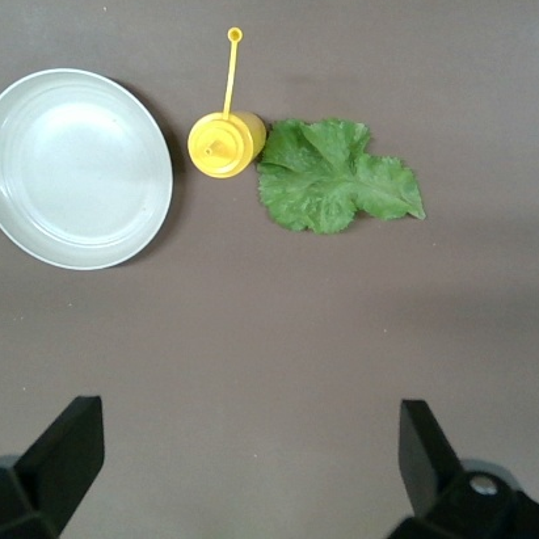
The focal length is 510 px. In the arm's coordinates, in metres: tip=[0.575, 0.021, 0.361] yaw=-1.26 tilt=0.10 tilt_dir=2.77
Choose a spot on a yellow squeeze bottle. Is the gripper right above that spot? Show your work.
Yellow squeeze bottle: pixel (226, 139)
Where the gripper would land: (297, 217)
Gap right in the picture ≈ -0.044 m
Gap up in the picture ≈ 0.081 m
Picture right, in the arm's axes = (cos(yaw), sin(yaw)) = (cos(-1.26), sin(-1.26)) = (0.306, -0.952)
Picture up, in the arm's axes = (-sin(yaw), cos(yaw)) = (0.952, 0.306)
Move = gap right · picture right + gap up · picture up = -0.044 · (0.306, -0.952) + 0.081 · (0.952, 0.306) = (0.064, 0.067) m
Target = tip + move = (0.575, 0.021) + (0.064, 0.067) = (0.639, 0.088) m
Length of the move = √(0.064² + 0.067²) = 0.093 m
Lined up (within 0.02 m)? 0.093 ≥ 0.02, so no
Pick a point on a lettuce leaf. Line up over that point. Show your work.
Lettuce leaf: pixel (319, 177)
Where the gripper would land: (297, 217)
Gap right in the picture ≈ 0.021 m
Gap up in the picture ≈ 0.039 m
Picture right, in the arm's axes = (cos(yaw), sin(yaw)) = (cos(-1.26), sin(-1.26)) = (0.306, -0.952)
Picture up, in the arm's axes = (-sin(yaw), cos(yaw)) = (0.952, 0.306)
Move = gap right · picture right + gap up · picture up = 0.021 · (0.306, -0.952) + 0.039 · (0.952, 0.306) = (0.044, -0.008) m
Target = tip + move = (0.575, 0.021) + (0.044, -0.008) = (0.619, 0.013) m
Length of the move = √(0.044² + (-0.008)²) = 0.045 m
Lined up before the move (within 0.02 m)? 0.045 ≥ 0.02, so no
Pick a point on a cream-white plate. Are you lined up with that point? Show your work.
Cream-white plate: pixel (74, 168)
Where the gripper would land: (297, 217)
Gap right in the picture ≈ -0.227 m
Gap up in the picture ≈ 0.051 m
Picture right, in the arm's axes = (cos(yaw), sin(yaw)) = (cos(-1.26), sin(-1.26)) = (0.306, -0.952)
Picture up, in the arm's axes = (-sin(yaw), cos(yaw)) = (0.952, 0.306)
Move = gap right · picture right + gap up · picture up = -0.227 · (0.306, -0.952) + 0.051 · (0.952, 0.306) = (-0.021, 0.232) m
Target = tip + move = (0.575, 0.021) + (-0.021, 0.232) = (0.554, 0.253) m
Length of the move = √((-0.021)² + 0.232²) = 0.233 m
Lined up (within 0.02 m)? 0.233 ≥ 0.02, so no
